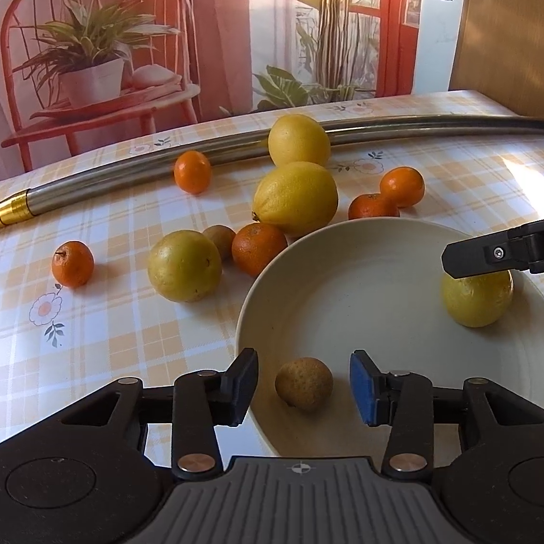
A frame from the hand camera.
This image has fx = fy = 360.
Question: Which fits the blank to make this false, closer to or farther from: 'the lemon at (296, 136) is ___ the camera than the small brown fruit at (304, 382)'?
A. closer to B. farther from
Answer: A

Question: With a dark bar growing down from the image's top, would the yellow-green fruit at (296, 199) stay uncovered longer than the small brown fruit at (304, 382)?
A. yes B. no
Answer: B

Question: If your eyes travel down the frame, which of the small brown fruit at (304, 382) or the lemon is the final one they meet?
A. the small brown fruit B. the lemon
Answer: A

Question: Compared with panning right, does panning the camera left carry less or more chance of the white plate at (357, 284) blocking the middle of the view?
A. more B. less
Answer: B

